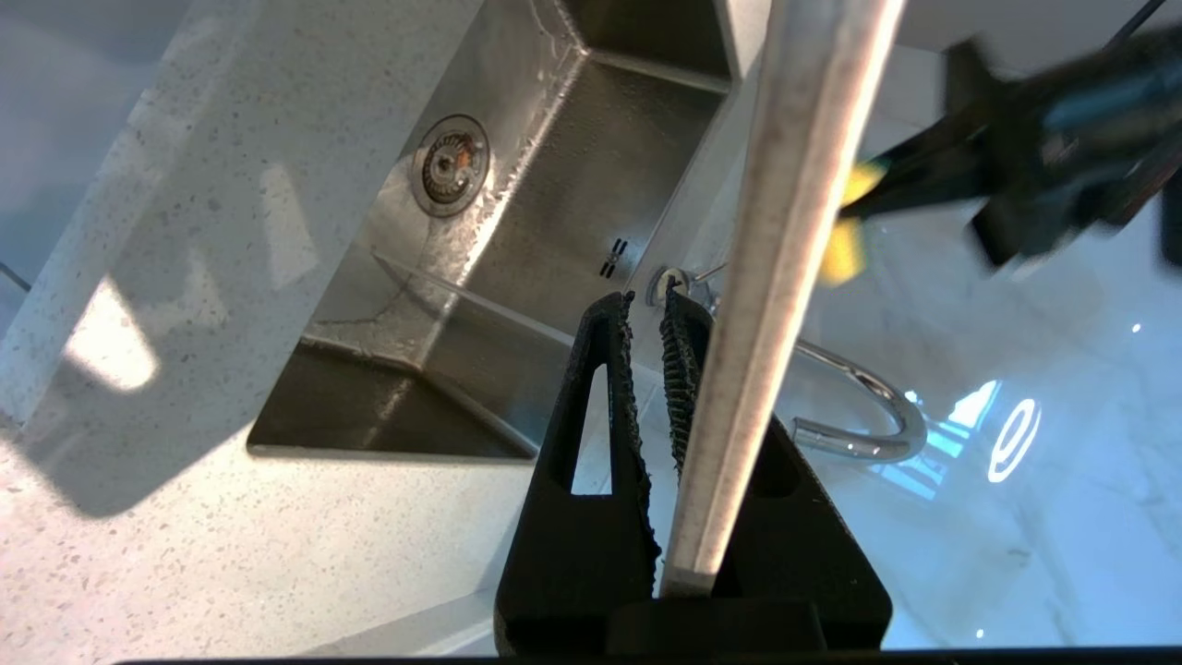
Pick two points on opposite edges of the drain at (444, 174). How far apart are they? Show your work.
Real size ~ 11.2 cm
Endpoints: (426, 212), (473, 119)
Size in the image = sqrt((473 - 426)**2 + (212 - 119)**2) = 104 px
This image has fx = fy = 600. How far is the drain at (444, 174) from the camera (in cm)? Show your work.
Distance from the camera = focal length * real size / size in the image = 600 * 11.2 / 104 = 64.6 cm
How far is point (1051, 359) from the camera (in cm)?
62.1
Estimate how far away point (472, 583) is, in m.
0.602
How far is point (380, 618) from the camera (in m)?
0.491
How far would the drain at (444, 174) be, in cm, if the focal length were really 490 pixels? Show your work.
Distance from the camera = focal length * real size / size in the image = 490 * 11.2 / 104 = 52.8 cm
